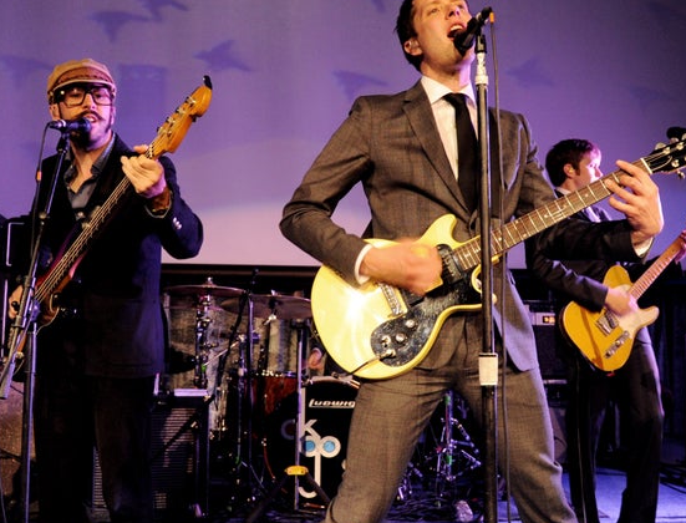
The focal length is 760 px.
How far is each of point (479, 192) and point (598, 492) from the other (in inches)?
219

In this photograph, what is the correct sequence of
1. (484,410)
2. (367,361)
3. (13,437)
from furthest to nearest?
(13,437)
(367,361)
(484,410)

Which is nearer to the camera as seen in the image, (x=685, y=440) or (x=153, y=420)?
(x=153, y=420)

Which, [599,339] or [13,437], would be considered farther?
[13,437]

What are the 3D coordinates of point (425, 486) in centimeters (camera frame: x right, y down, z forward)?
(75, 204, 682)

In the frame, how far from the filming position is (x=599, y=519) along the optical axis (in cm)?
530

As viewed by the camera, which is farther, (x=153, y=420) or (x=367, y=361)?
(x=153, y=420)

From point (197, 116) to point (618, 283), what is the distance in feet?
9.74

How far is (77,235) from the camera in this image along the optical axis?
10.7ft

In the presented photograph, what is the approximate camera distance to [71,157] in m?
3.74

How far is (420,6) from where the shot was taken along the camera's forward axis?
2849 millimetres

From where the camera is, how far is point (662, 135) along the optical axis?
24.3ft

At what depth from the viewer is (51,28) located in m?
6.88

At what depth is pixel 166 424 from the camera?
5756mm

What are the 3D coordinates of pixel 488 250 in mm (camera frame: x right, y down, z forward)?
(412, -30, 2133)

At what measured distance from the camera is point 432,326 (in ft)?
8.07

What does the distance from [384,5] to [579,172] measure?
3.15m

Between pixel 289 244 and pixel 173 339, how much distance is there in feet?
4.76

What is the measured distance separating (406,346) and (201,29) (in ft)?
17.7

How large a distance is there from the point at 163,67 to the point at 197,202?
125 centimetres

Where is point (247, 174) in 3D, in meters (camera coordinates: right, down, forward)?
(-0.89, -0.80, 7.07)

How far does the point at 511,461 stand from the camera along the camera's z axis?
239 centimetres

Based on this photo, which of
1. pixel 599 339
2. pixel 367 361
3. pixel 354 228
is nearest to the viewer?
pixel 367 361
